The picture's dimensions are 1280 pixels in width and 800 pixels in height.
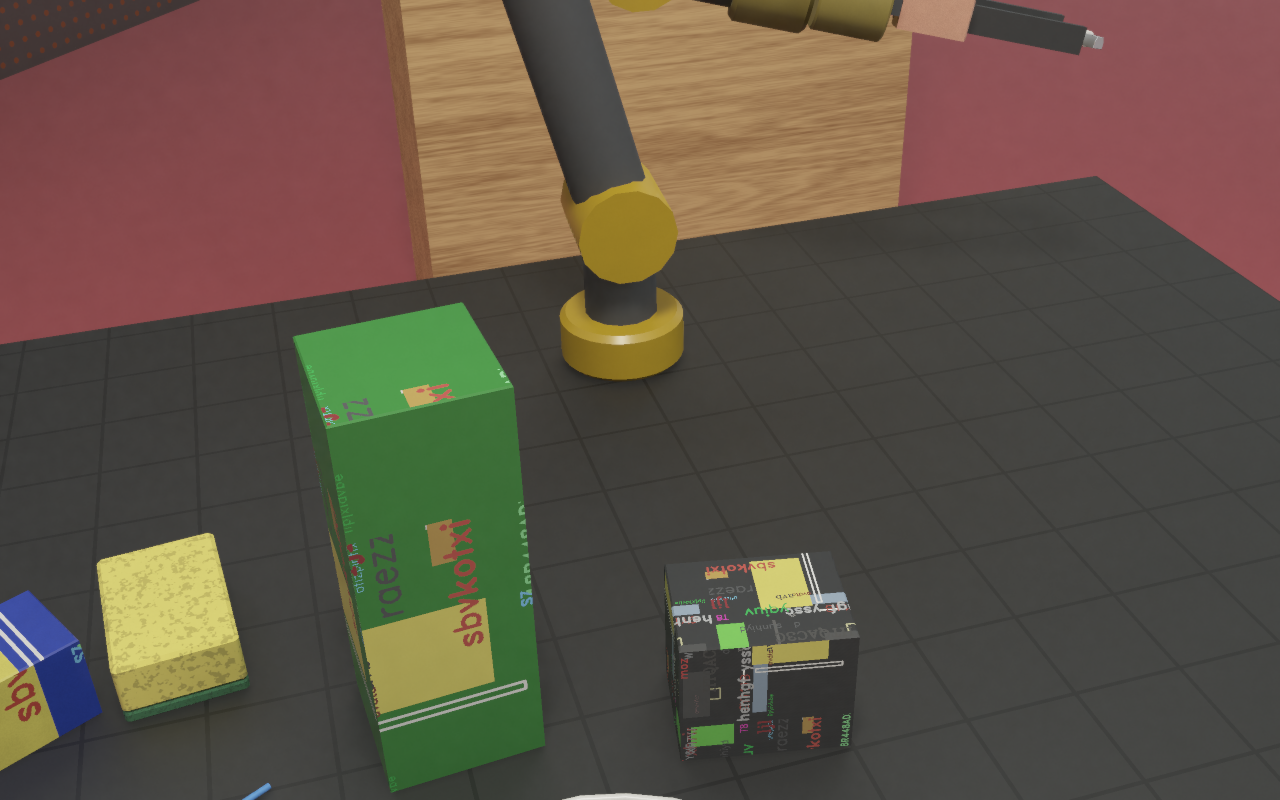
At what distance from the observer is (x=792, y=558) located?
649 mm

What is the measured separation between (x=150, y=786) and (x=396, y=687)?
13.6 cm

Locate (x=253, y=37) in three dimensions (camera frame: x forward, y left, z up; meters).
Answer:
(3.690, 1.039, 0.974)

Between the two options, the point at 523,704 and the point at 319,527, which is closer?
the point at 523,704

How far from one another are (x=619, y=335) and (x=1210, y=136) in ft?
8.02

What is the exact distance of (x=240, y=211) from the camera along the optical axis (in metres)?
2.74

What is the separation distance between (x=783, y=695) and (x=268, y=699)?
254 mm

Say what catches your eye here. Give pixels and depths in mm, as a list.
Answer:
- box [427, 537]: 559 mm

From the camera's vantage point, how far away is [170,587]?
696mm

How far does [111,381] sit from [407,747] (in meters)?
0.44

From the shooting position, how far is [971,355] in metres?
0.93

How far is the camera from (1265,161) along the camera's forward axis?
9.263ft

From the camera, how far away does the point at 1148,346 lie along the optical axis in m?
0.94

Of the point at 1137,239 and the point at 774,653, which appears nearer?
the point at 774,653

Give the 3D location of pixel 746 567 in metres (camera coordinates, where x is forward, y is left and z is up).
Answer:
(0.645, -0.050, -0.079)

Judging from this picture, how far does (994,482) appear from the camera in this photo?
2.662 ft

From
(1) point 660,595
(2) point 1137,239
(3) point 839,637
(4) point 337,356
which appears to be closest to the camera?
(4) point 337,356

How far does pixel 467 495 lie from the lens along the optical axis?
0.56 m
